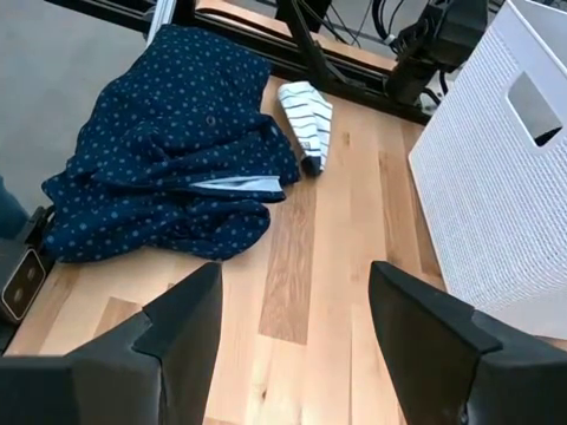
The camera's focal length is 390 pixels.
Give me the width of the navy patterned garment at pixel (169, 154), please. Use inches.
about 8.5in
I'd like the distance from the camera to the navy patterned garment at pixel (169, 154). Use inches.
about 14.3in
